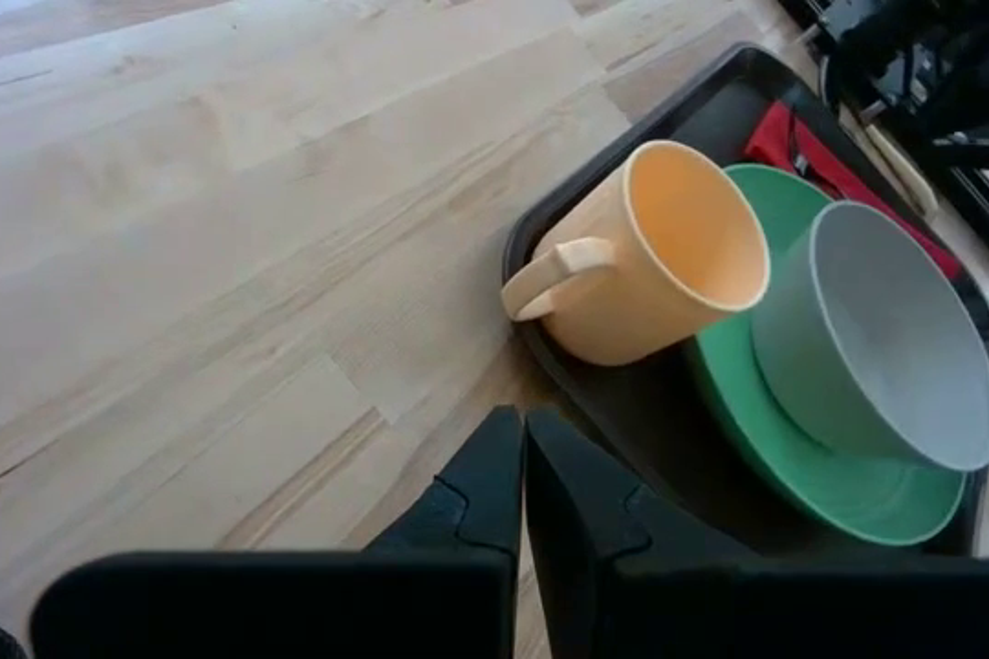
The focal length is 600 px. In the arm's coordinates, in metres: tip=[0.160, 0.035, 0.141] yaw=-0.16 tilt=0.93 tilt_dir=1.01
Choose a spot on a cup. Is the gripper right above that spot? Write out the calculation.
Cup: pixel (647, 266)
Where the gripper would land: (320, 545)
Offset right in the picture ≈ 0.099 m
Offset up in the picture ≈ 0.107 m
Picture right, in the arm's axes = (cos(yaw), sin(yaw)) = (cos(-0.16), sin(-0.16)) = (0.987, -0.159)
Picture up, in the arm's axes = (-sin(yaw), cos(yaw)) = (0.159, 0.987)
Move = offset right * picture right + offset up * picture up = 0.099 * (0.987, -0.159) + 0.107 * (0.159, 0.987) = (0.115, 0.090) m
Target = tip + move = (0.160, 0.035) + (0.115, 0.090) = (0.275, 0.125) m
Distance to move = sqrt(0.115^2 + 0.090^2) = 0.146 m
Lined up (within 0.02 m)? 0.146 >= 0.02, so no
